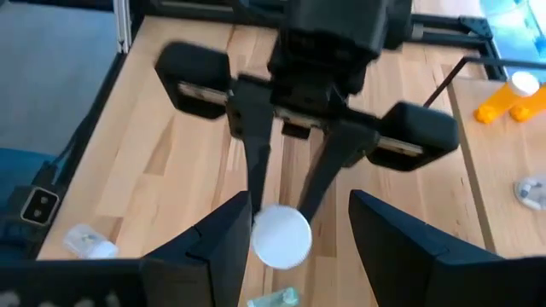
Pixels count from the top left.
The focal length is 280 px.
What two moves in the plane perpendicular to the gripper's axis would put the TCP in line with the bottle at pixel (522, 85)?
To line the gripper up with the bottle at pixel (522, 85) in its own frame, it should move 9.2 in to the right and 0.9 in up.

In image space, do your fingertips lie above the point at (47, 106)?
No.

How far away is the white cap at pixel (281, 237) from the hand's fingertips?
1.0 in in a straight line.

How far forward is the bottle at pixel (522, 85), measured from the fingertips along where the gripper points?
Roughly 7.3 in.

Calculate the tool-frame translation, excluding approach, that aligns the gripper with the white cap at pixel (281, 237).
It's 0.4 in to the left and 0.9 in down.

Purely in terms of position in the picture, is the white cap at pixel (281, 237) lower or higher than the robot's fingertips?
The white cap at pixel (281, 237) is lower in the picture.

